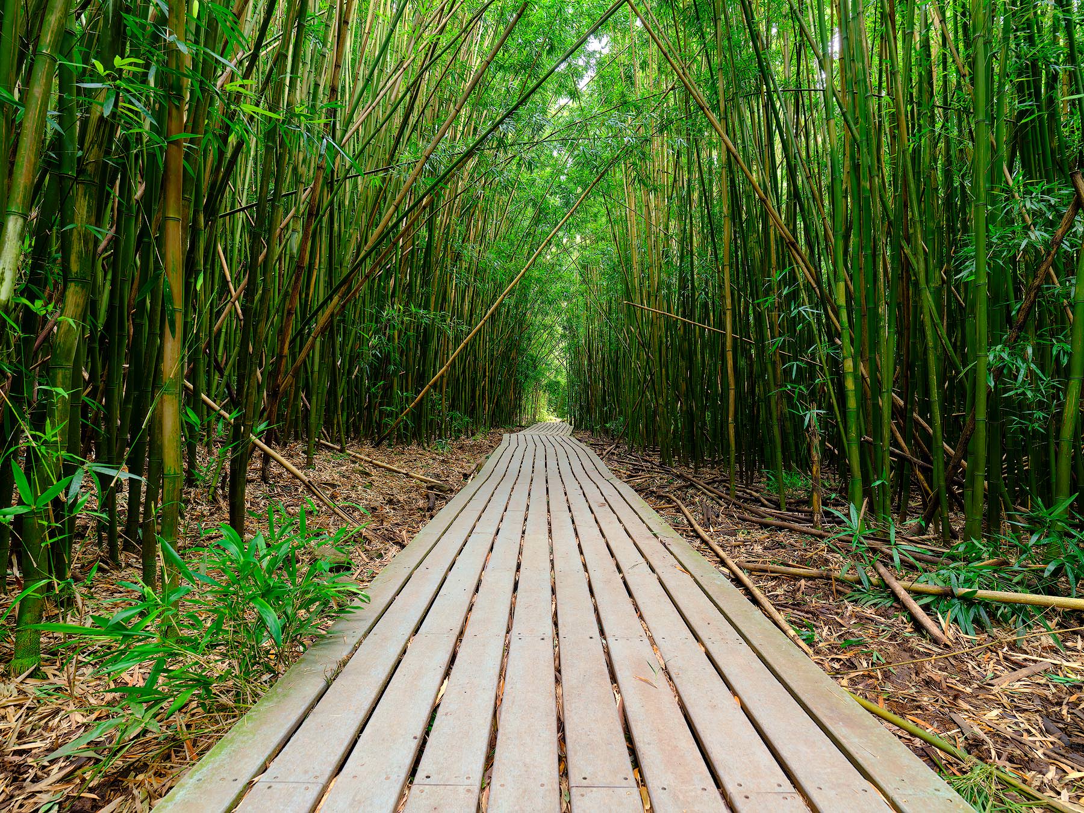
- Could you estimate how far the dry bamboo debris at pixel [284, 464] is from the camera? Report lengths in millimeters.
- 3096 millimeters
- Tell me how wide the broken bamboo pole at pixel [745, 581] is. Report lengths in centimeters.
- 3.6 centimeters
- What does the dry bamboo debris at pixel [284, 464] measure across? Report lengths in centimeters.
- 3.8 centimeters
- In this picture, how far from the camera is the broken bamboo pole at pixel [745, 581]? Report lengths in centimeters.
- 265.6 centimeters
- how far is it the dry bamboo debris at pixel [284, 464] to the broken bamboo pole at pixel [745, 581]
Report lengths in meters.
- 2.172 meters
